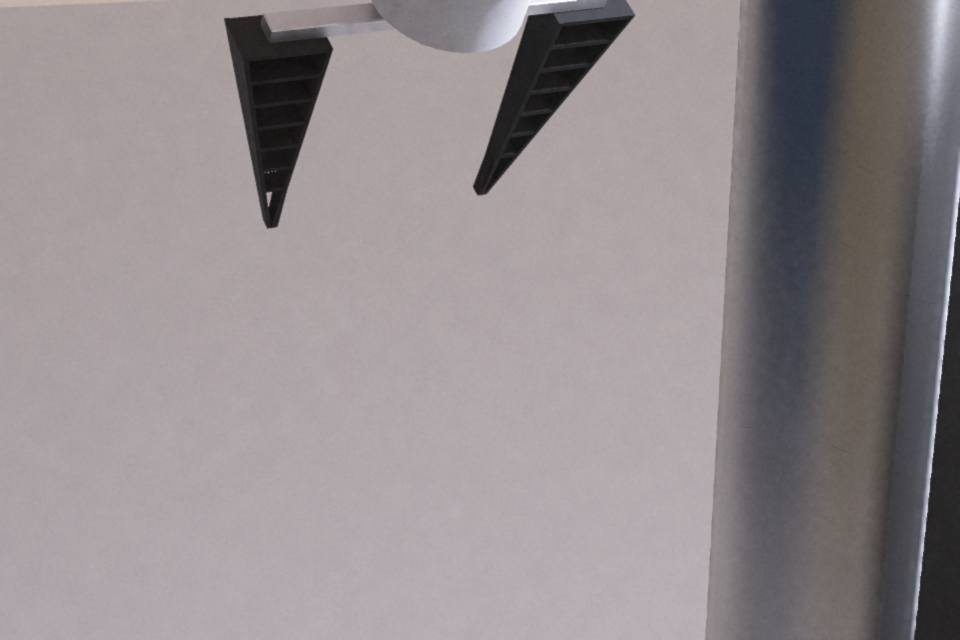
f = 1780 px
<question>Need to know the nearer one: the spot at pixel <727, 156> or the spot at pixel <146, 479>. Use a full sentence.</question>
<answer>Comparing how far the spot at pixel <727, 156> and the spot at pixel <146, 479> are from the camera, the nearer is the spot at pixel <146, 479>.</answer>
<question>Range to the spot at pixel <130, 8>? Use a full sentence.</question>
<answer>The photo places the spot at pixel <130, 8> at a depth of 15.9 feet.</answer>
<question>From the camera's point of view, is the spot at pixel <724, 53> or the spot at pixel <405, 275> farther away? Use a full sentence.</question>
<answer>As for the spot at pixel <405, 275> and the spot at pixel <724, 53>, the farther away is the spot at pixel <724, 53>.</answer>
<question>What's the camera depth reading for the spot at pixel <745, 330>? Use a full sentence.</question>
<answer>The distance from the camera to the spot at pixel <745, 330> is 1.3 feet.</answer>
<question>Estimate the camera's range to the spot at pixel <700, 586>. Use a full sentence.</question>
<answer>Measured from the camera, the spot at pixel <700, 586> is 8.6 feet away.</answer>
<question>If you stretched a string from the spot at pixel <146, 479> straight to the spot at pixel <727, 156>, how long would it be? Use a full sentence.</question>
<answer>Measured in 3D, the distance from the spot at pixel <146, 479> to the spot at pixel <727, 156> is 6.0 feet.</answer>
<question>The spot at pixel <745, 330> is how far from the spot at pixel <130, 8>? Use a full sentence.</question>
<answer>The distance from the spot at pixel <130, 8> to the spot at pixel <745, 330> is 15.2 feet.</answer>
